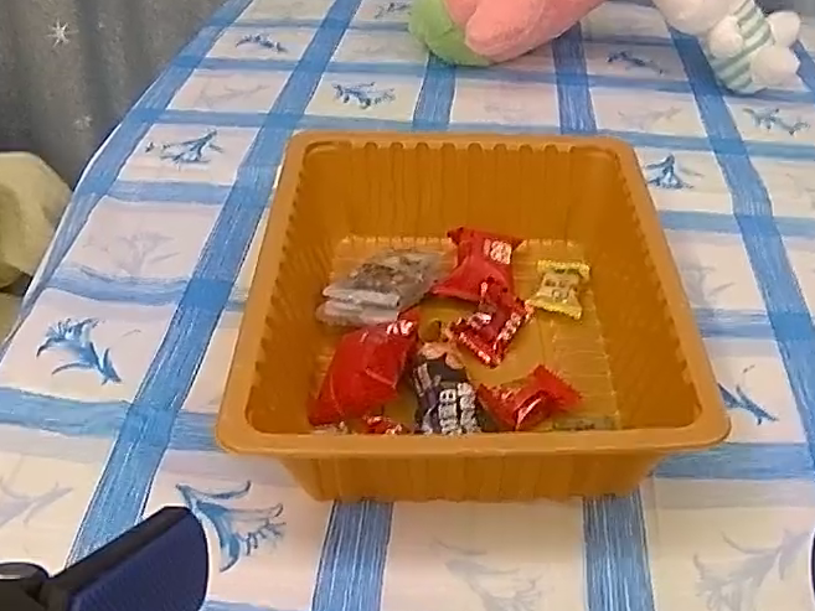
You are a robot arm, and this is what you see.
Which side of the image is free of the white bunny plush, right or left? left
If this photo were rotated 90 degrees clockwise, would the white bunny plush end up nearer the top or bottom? bottom
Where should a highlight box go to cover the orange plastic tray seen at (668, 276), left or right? right
